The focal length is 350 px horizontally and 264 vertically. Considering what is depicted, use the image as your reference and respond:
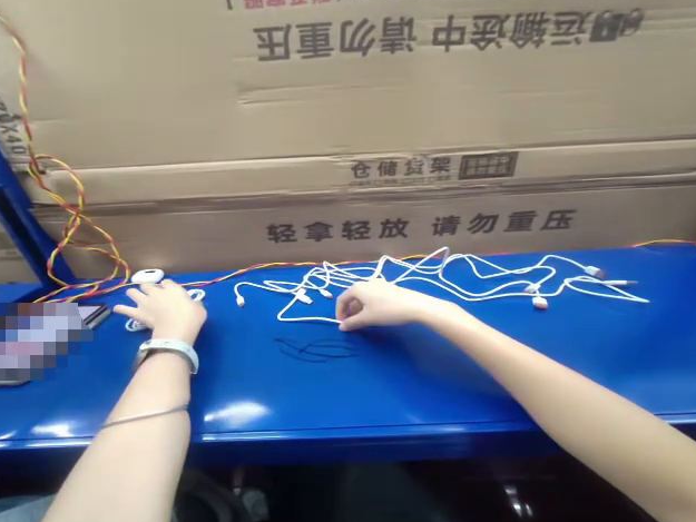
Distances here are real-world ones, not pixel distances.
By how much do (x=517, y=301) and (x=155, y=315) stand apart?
0.436m

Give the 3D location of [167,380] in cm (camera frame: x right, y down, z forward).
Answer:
(-15.3, 13.4, 28.1)

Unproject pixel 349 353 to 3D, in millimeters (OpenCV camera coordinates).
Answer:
(0, 127, 364)

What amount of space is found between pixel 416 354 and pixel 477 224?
1.124 feet

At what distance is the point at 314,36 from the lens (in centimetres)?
41.8

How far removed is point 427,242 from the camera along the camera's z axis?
2.003 ft

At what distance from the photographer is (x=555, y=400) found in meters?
0.263

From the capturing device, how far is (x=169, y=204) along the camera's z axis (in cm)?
51.6

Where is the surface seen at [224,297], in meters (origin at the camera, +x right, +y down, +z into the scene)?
(-0.181, 0.070, 0.496)

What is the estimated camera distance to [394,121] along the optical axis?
47.9 cm

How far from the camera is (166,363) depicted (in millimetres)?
294

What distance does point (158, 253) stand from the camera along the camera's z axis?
1.941 ft

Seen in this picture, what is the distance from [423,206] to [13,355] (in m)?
0.593

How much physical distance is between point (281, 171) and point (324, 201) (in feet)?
0.278

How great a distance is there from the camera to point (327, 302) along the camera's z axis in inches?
18.75

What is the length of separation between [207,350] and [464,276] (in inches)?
15.03

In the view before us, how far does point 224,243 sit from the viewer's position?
22.69 inches

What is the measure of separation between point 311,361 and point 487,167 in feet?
1.406
